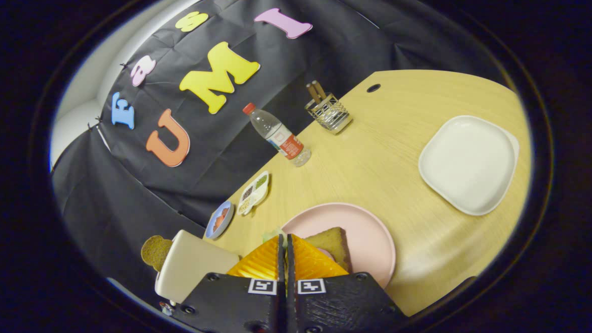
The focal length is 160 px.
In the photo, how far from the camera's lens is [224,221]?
19.44 inches

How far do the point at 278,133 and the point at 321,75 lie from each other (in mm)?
519

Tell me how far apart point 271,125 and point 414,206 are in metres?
0.355

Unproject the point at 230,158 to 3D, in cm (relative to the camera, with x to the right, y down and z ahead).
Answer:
(-33.6, -4.6, 78.4)

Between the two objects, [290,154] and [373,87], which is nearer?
[290,154]

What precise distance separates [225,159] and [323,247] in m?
0.733

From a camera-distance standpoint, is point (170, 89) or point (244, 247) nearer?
point (244, 247)

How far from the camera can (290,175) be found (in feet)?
1.492

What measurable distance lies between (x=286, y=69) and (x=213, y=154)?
60.3cm

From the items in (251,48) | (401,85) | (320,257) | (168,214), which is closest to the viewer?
(320,257)

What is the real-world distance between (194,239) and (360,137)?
435 millimetres

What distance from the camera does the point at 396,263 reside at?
0.392 ft

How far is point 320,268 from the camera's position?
8.5 centimetres

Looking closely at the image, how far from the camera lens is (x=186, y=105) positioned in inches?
24.88

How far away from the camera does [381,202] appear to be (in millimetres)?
204

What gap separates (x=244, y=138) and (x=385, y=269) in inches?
30.62

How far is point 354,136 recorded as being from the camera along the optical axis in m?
0.368

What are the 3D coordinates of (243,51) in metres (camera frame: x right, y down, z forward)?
(-0.250, -0.634, 0.552)

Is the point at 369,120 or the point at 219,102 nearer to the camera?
the point at 369,120

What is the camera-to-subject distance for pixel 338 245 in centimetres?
17.8

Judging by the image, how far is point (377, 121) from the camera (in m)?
0.338

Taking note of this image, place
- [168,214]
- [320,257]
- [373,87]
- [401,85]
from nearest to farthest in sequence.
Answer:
[320,257] < [401,85] < [373,87] < [168,214]

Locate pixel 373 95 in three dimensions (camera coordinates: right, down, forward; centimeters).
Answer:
(24.8, -25.6, 42.7)
